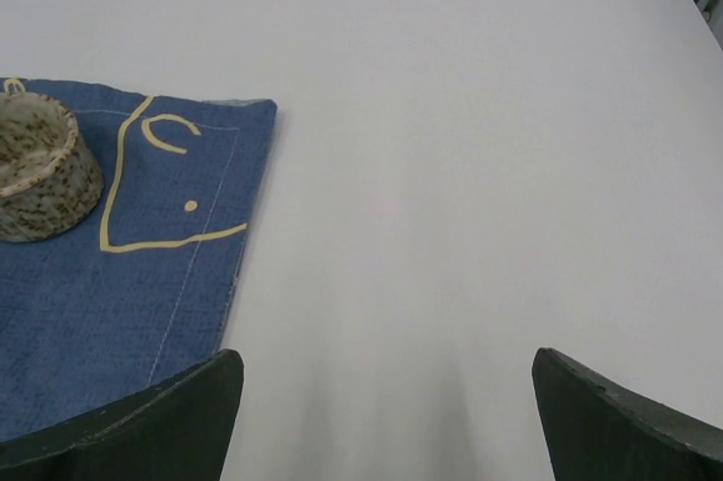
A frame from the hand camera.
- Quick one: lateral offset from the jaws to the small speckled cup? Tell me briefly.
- 15.8 cm left, more or less.
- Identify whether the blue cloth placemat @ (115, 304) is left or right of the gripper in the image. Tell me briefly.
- Should be left.
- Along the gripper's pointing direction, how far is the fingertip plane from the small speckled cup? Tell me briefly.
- Approximately 10.7 cm.
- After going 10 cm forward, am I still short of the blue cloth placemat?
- nope
